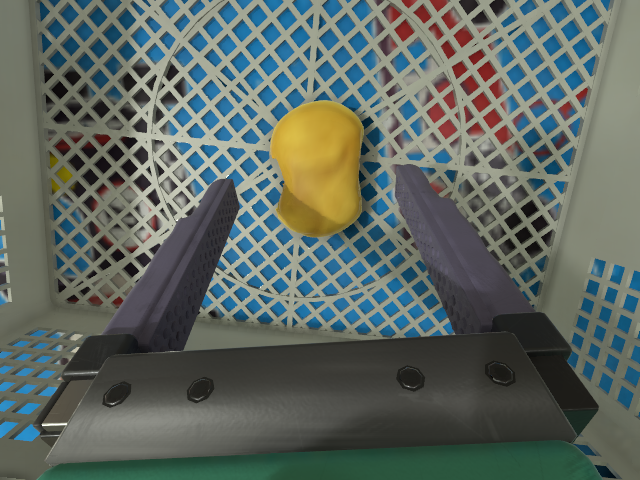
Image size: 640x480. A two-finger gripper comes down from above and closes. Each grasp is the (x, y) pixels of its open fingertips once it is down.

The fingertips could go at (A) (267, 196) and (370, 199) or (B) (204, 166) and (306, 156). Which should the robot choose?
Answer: A

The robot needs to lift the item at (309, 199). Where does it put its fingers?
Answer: [[259, 170], [373, 172]]

